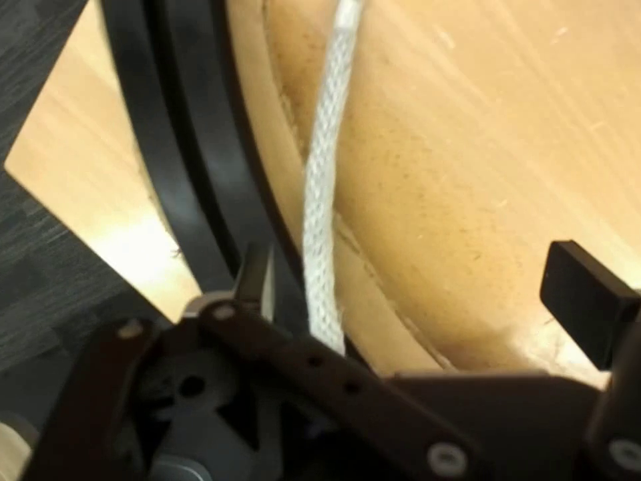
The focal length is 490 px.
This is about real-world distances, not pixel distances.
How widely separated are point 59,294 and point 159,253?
1280 millimetres

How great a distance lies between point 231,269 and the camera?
11.38 inches

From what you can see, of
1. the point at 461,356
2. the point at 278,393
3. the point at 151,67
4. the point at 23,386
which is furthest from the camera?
the point at 23,386

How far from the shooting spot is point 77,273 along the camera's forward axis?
1439 mm

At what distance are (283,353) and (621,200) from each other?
0.28 metres

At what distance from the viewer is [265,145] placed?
0.945ft

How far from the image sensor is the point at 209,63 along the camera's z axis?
26.3 centimetres

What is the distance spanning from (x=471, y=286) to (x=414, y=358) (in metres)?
0.07

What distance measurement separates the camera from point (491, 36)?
0.958 feet

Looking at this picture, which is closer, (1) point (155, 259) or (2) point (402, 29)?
(2) point (402, 29)

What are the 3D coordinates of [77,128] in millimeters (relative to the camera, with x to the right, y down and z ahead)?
(-189, -87, 385)

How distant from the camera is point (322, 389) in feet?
0.27

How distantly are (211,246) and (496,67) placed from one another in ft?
0.66

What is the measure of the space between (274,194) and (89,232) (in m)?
0.21

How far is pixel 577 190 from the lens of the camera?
303 mm

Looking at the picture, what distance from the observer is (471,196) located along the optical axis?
1.056ft

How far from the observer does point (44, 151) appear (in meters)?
0.40

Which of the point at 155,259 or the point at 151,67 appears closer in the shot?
the point at 151,67

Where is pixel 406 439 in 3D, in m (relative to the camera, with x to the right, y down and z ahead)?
(0.012, 0.028, 0.069)

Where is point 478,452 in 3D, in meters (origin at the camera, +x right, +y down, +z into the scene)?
(0.022, 0.030, 0.068)

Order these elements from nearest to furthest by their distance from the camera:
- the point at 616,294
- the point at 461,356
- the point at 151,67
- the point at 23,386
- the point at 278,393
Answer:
1. the point at 278,393
2. the point at 616,294
3. the point at 151,67
4. the point at 461,356
5. the point at 23,386

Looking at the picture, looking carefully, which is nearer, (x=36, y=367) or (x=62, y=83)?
(x=62, y=83)

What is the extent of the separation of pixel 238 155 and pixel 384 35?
0.410ft
